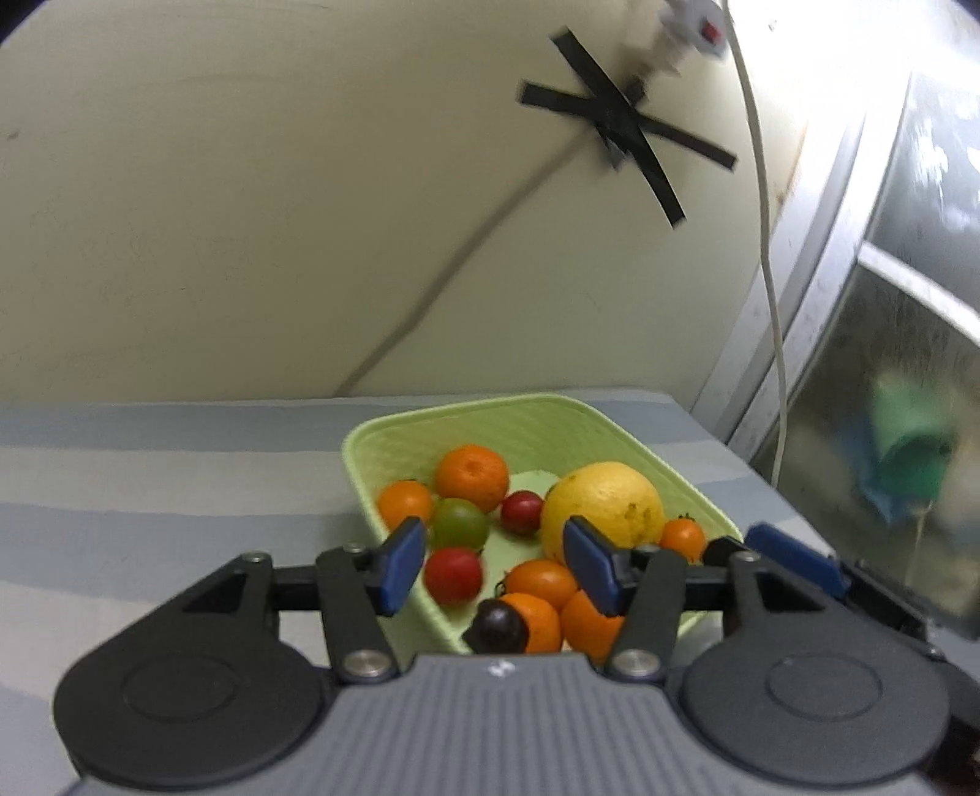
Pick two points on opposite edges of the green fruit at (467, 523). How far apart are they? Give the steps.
Actual size ≈ 2.9 cm
Edge pixels: (431, 523), (488, 524)
Apparent size = sqrt((488 - 431)^2 + (524 - 523)^2) = 57 px
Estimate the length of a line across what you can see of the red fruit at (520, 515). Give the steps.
Actual size ≈ 2.5 cm
Edge pixels: (517, 533), (525, 491)
Apparent size = sqrt((525 - 517)^2 + (533 - 491)^2) = 43 px
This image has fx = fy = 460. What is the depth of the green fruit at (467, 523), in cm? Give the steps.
Distance from the camera = focal length * actual size / apparent size = 460 * 2.9 / 57 = 23.4 cm
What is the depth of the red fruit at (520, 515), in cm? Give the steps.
Distance from the camera = focal length * actual size / apparent size = 460 * 2.5 / 43 = 26.7 cm
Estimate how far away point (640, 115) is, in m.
0.30
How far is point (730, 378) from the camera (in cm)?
51.6
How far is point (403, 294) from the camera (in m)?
0.34
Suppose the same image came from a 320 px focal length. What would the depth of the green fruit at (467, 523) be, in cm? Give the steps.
Distance from the camera = focal length * actual size / apparent size = 320 * 2.9 / 57 = 16.3 cm
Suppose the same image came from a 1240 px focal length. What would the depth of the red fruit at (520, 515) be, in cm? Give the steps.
Distance from the camera = focal length * actual size / apparent size = 1240 * 2.5 / 43 = 72.1 cm
